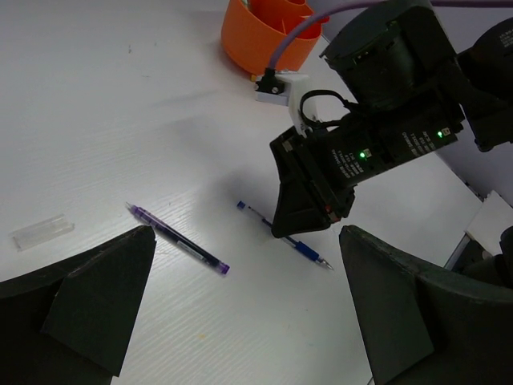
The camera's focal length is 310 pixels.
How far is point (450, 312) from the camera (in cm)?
6.5
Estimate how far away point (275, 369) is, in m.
0.285
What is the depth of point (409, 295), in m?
0.083
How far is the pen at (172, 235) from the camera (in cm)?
30.7
